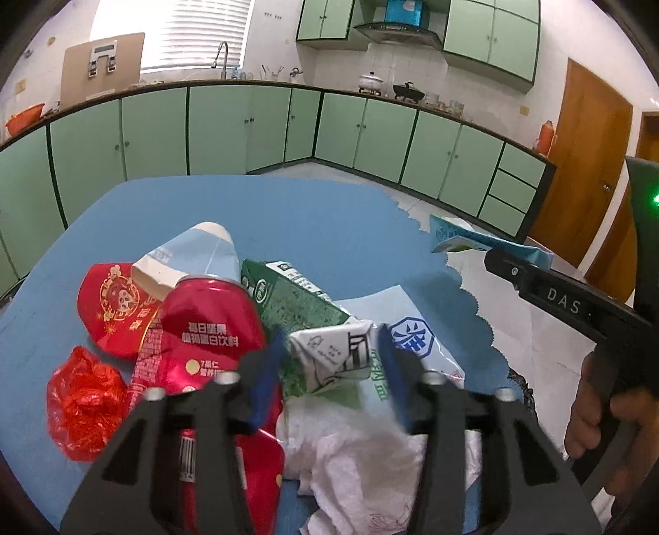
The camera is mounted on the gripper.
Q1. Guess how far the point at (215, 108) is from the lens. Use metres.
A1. 1.251 metres

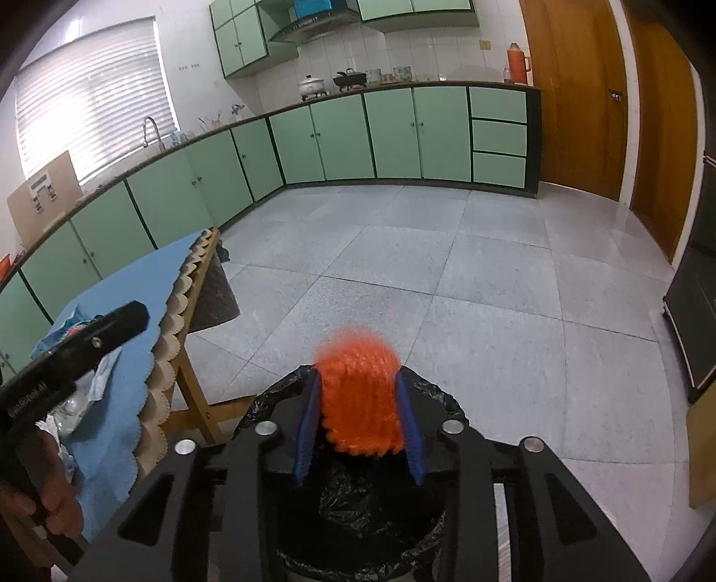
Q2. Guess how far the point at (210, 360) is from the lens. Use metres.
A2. 0.911 metres

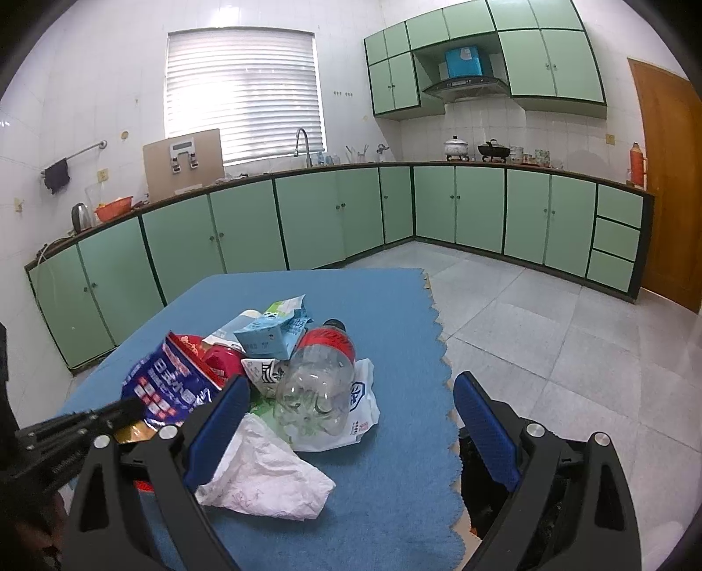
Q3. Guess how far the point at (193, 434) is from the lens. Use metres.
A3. 0.067 metres

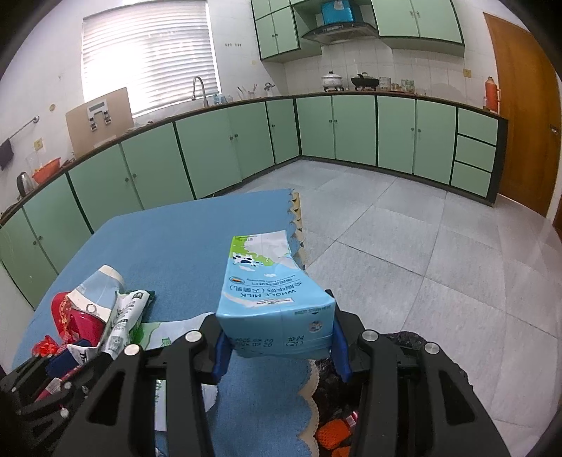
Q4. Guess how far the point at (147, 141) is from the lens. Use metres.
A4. 1.202 metres

